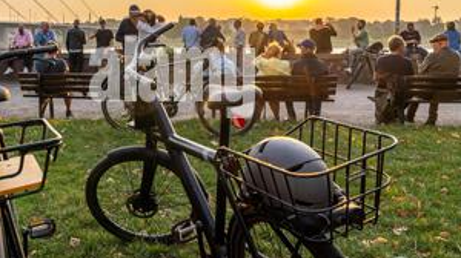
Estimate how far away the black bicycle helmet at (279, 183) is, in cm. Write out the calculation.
Opposite edges: (246, 168), (326, 168)
True size ~ 33.0 cm
Size in pixels = 326 - 246 = 80 px
Focal length ~ 520 px
Depth = focal length * true size / size in pixels = 520 * 33.0 / 80 = 214.5 cm
